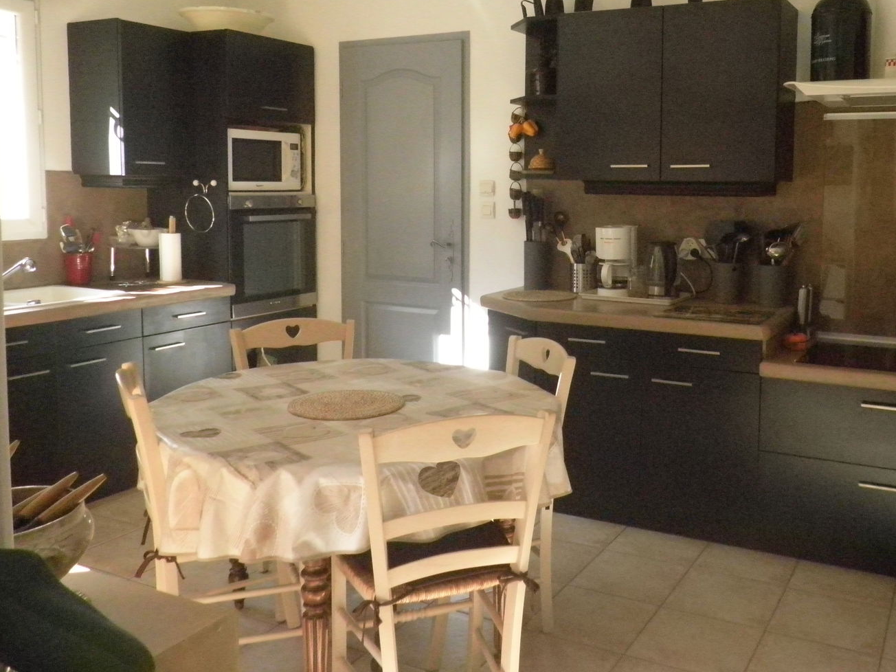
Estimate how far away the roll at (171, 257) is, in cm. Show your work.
Edge pixels: (169, 232), (171, 282)
Actual size ~ 25.3 cm
Apparent size = sqrt((171 - 169)**2 + (282 - 232)**2) = 50 px
Focal length ~ 860 px
Depth = focal length * actual size / apparent size = 860 * 25.3 / 50 = 435.2 cm
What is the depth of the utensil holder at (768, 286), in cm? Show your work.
Edge pixels: (770, 264), (770, 308)
Actual size ~ 17.8 cm
Apparent size = 308 - 264 = 44 px
Depth = focal length * actual size / apparent size = 860 * 17.8 / 44 = 347.9 cm
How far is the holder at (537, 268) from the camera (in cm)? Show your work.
Edge pixels: (537, 240), (537, 290)
Actual size ~ 23.0 cm
Apparent size = 290 - 240 = 50 px
Depth = focal length * actual size / apparent size = 860 * 23.0 / 50 = 395.6 cm
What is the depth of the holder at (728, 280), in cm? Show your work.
Edge pixels: (725, 262), (725, 304)
Actual size ~ 17.6 cm
Apparent size = 304 - 262 = 42 px
Depth = focal length * actual size / apparent size = 860 * 17.6 / 42 = 360.4 cm
